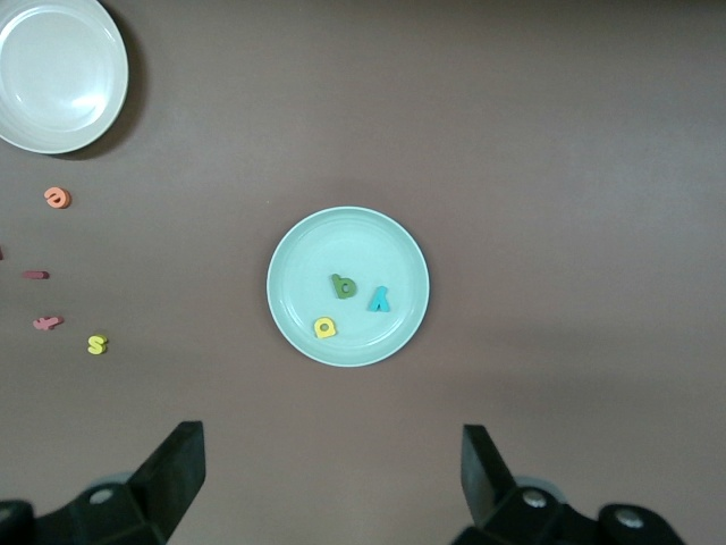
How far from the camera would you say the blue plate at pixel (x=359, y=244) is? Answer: About 55.0 cm
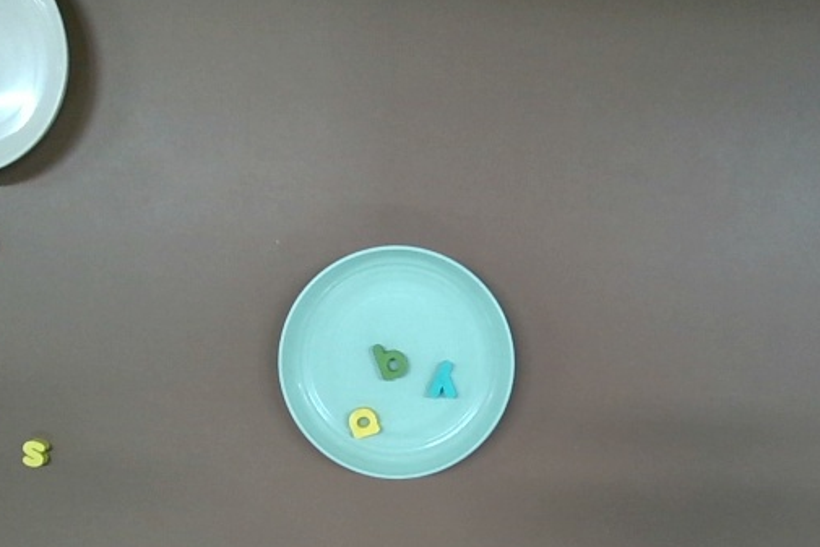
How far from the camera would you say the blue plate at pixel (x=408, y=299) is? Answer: About 54.1 cm
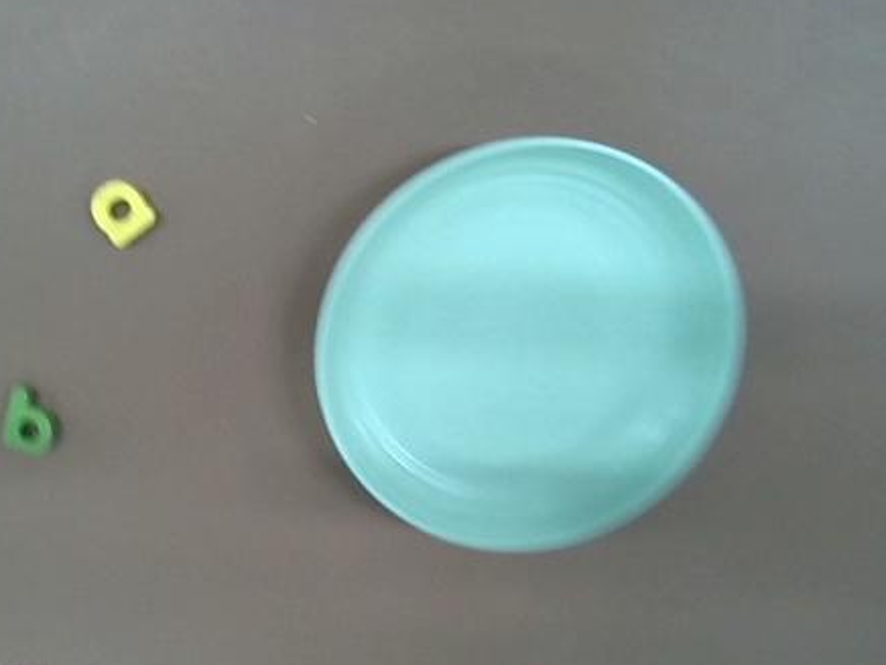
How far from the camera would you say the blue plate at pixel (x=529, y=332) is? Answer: About 38.4 cm
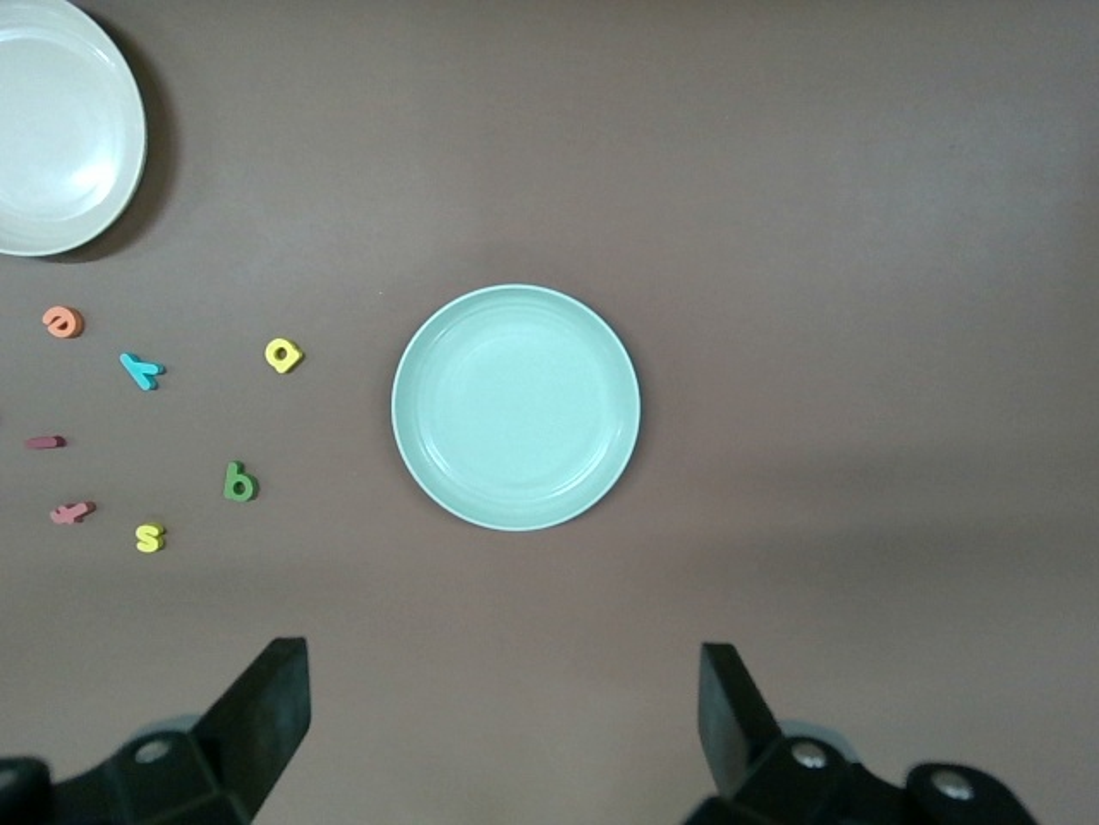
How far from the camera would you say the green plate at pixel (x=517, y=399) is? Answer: About 55.2 cm
